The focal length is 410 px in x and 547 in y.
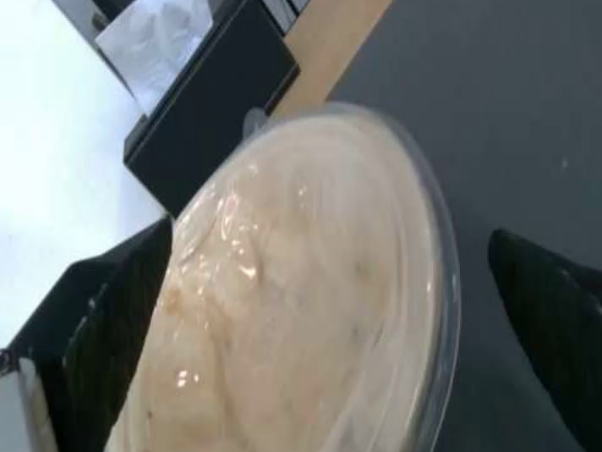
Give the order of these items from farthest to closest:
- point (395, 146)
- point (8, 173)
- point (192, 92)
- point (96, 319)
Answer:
point (8, 173), point (192, 92), point (395, 146), point (96, 319)

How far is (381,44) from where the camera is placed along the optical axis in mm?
361

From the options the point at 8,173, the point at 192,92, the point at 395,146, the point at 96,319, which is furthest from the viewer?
the point at 8,173

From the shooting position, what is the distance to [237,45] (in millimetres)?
441

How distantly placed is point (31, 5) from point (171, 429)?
0.567 m

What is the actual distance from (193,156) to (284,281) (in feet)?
0.899

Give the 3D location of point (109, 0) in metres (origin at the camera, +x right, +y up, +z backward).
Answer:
(-0.326, 0.288, -0.702)

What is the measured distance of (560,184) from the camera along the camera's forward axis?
18.1 cm

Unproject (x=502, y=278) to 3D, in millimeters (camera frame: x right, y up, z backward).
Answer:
(57, -11, -115)

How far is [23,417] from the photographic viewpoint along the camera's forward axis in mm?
66

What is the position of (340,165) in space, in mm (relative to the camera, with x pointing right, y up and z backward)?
(17, 19, -177)

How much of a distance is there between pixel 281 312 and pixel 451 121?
13.9cm

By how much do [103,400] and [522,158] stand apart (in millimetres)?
197

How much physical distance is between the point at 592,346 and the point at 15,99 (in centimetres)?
69.3

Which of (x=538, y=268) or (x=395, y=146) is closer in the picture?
(x=538, y=268)

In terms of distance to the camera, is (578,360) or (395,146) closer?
(578,360)

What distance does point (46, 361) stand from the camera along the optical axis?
74 mm

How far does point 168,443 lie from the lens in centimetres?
17.5

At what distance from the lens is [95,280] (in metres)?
0.092

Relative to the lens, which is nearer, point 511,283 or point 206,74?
point 511,283

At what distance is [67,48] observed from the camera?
581 millimetres

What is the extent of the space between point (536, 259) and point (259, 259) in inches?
5.69

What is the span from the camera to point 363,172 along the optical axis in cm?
16.1
